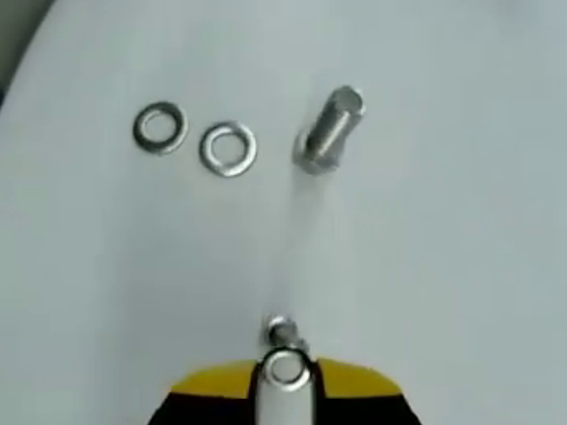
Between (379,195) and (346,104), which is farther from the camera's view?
(379,195)

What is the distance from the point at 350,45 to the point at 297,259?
169 millimetres

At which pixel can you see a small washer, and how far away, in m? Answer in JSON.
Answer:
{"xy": [284, 371], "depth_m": 0.123}

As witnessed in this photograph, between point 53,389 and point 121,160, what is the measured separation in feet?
0.507

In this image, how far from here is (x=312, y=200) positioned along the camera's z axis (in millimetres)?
215

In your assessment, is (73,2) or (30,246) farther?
(73,2)

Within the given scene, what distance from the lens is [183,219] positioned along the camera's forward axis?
0.199 meters

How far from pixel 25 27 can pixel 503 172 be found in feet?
1.425

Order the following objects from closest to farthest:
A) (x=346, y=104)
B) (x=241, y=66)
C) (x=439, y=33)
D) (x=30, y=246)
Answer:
(x=346, y=104)
(x=30, y=246)
(x=241, y=66)
(x=439, y=33)

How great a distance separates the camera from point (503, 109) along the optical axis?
0.264m

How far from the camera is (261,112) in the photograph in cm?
22.2

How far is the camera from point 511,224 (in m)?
0.239

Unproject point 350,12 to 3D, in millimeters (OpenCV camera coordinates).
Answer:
(57, -169, 256)

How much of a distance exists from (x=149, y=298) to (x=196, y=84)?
0.141m

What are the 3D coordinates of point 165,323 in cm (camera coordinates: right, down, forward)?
(-6.7, 6.4, 18.5)

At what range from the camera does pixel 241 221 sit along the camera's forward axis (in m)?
0.205

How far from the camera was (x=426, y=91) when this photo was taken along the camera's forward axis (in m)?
0.250

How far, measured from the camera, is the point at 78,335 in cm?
17.4
